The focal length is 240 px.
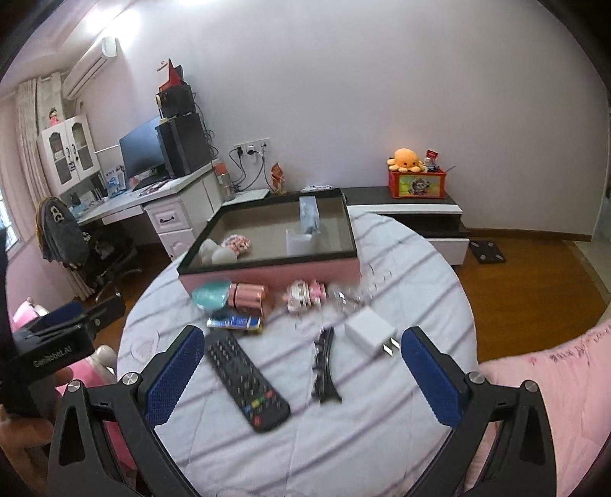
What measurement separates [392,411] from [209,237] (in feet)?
1.443

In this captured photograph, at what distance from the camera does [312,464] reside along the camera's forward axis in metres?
0.153

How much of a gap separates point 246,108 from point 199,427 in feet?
5.190

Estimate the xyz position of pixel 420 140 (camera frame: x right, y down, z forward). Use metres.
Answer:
(0.748, -0.762, 1.194)

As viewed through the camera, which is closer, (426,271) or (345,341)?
(345,341)

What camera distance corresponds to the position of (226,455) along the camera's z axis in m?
0.165

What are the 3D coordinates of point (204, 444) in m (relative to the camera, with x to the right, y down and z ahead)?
(-0.100, 0.189, 0.174)

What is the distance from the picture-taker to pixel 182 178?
1201mm

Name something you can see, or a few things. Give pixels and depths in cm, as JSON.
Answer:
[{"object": "pink box", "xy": [274, 273], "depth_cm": 32.9}, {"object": "remote", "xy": [246, 380], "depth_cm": 23.0}, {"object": "counter", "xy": [382, 439], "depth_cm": 16.1}]

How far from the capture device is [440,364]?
0.073 metres

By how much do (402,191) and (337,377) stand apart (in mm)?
1252

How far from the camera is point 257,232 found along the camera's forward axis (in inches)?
19.84

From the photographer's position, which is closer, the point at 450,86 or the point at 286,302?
the point at 286,302

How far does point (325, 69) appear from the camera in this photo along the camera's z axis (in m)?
1.031

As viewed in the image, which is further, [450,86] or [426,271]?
[450,86]

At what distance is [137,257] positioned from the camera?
2.095 m

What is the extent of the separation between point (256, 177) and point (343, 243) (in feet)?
4.293

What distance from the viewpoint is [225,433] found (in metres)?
0.186
